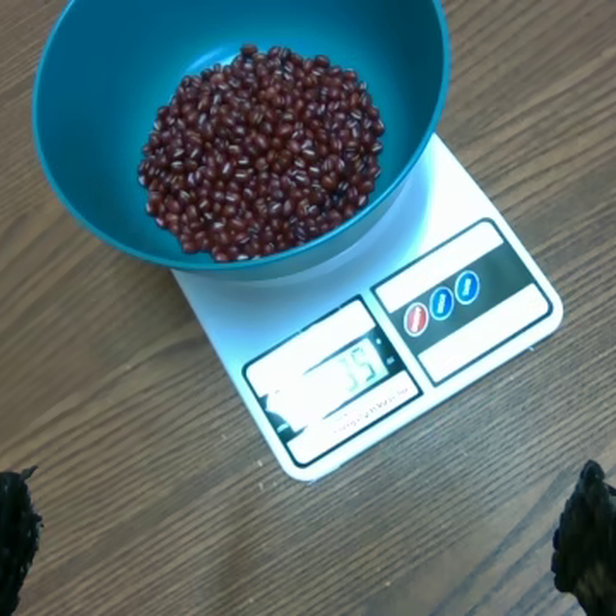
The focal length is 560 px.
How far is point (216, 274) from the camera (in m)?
0.214
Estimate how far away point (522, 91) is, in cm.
30.9
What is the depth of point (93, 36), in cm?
24.6
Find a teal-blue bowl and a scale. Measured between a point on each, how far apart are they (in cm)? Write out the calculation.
Teal-blue bowl: pixel (127, 45), depth ≈ 26.1 cm
Scale: pixel (351, 341), depth ≈ 26.5 cm
Gap in the image plane ≈ 17.5 cm
Depth gap = 26.5 - 26.1 = 0.4 cm
Distance = √(gap in the image plane² + depth gap²) = √(17.5² + 0.4²) = 17.5 cm
